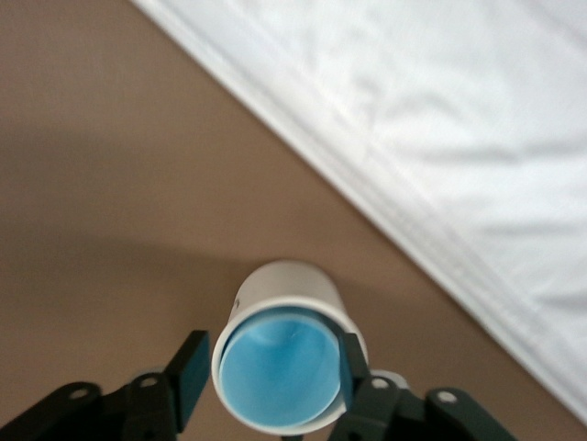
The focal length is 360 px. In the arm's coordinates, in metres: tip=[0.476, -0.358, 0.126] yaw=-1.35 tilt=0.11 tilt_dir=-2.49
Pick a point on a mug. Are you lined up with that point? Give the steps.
Mug: at (285, 282)
Spot straight below the gripper: (275, 312)
Gap right in the picture ≈ 0.007 m
Gap up in the picture ≈ 0.009 m
Picture right, in the arm's axes = (cos(yaw), sin(yaw)) = (cos(-1.35), sin(-1.35)) = (0.219, -0.976)
Picture up, in the arm's axes = (-sin(yaw), cos(yaw)) = (0.976, 0.219)
Move = gap right × picture right + gap up × picture up = 0.007 × (0.219, -0.976) + 0.009 × (0.976, 0.219) = (0.010, -0.005) m
New position = tip + move = (0.476, -0.358) + (0.010, -0.005) = (0.486, -0.363) m
Length of the move = √(0.010² + (-0.005)²) = 0.011 m
Lined up (within 0.02 m)? 0.011 < 0.02, so yes
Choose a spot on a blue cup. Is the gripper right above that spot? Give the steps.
Blue cup: at (275, 373)
Spot straight below the gripper: (275, 312)
Gap right in the picture ≈ -0.002 m
Gap up in the picture ≈ -0.064 m
Picture right, in the arm's axes = (cos(yaw), sin(yaw)) = (cos(-1.35), sin(-1.35)) = (0.219, -0.976)
Picture up, in the arm's axes = (-sin(yaw), cos(yaw)) = (0.976, 0.219)
Move = gap right × picture right + gap up × picture up = -0.002 × (0.219, -0.976) + (-0.064) × (0.976, 0.219) = (-0.063, -0.012) m
New position = tip + move = (0.476, -0.358) + (-0.063, -0.012) = (0.413, -0.370) m
Length of the move = √((-0.063)² + (-0.012)²) = 0.064 m
Lined up (within 0.02 m)? 0.064 ≥ 0.02, so no
